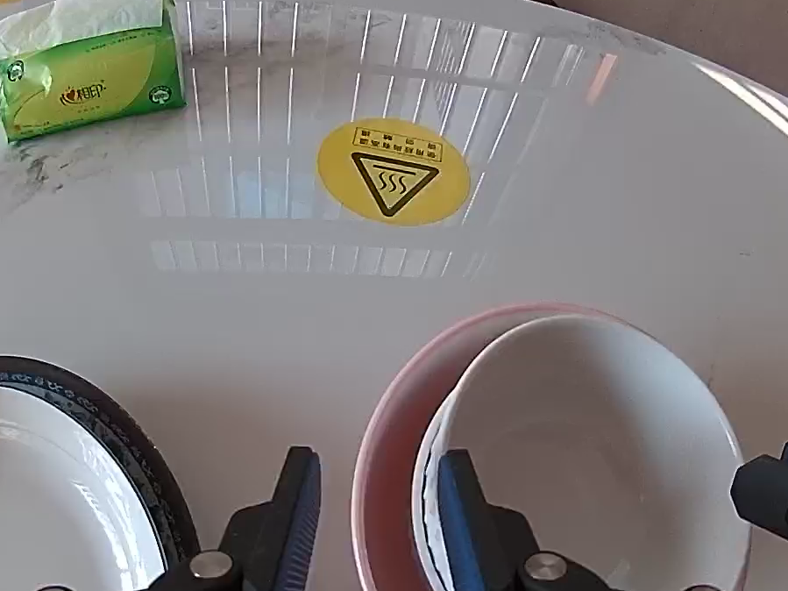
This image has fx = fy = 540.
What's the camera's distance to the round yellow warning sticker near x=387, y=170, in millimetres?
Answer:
That's 329 millimetres.
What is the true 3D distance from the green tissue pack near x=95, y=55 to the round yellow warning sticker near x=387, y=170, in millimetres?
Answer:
Looks like 206 millimetres.
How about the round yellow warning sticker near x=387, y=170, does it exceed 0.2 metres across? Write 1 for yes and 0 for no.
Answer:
0
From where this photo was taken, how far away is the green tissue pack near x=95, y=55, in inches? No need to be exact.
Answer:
It's roughly 11 inches from the lens.
